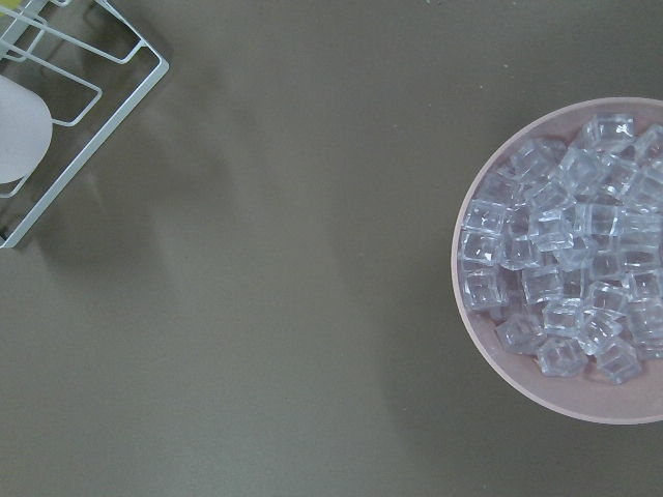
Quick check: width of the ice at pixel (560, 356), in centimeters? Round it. 3 cm.
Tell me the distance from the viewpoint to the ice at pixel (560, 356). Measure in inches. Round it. 13 in.
